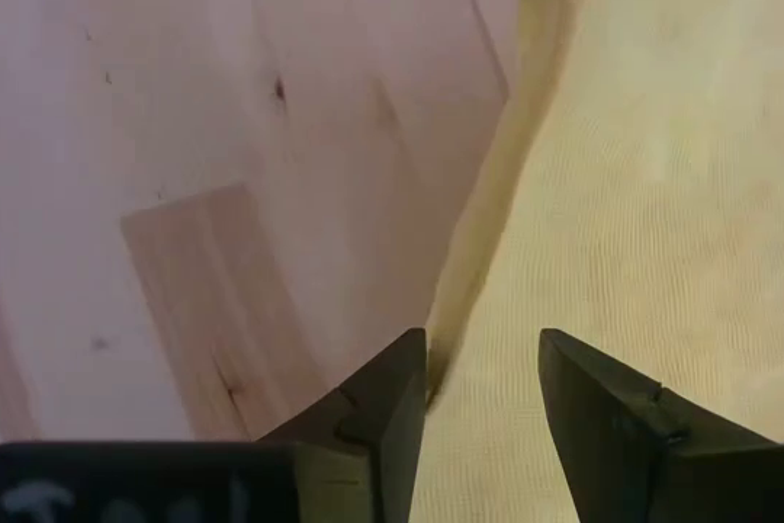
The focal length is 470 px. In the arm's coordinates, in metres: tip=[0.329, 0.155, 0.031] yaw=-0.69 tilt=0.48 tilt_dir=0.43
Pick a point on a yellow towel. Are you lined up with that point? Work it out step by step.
Yellow towel: at (680, 225)
Spot straight below the gripper: (441, 331)
Error right in the image ≈ 0.094 m
Error up in the image ≈ 0.039 m
Image right, in the arm's axes = (cos(yaw), sin(yaw)) = (cos(-0.69), sin(-0.69)) = (0.771, -0.637)
Image up, in the arm's axes = (-sin(yaw), cos(yaw)) = (0.637, 0.771)
Move = error right × image right + error up × image up = 0.094 × (0.771, -0.637) + 0.039 × (0.637, 0.771) = (0.097, -0.030) m
New position = tip + move = (0.329, 0.155) + (0.097, -0.030) = (0.426, 0.125) m
Length of the move = √(0.097² + (-0.030)²) = 0.102 m
Lined up (within 0.02 m)? 0.102 ≥ 0.02, so no
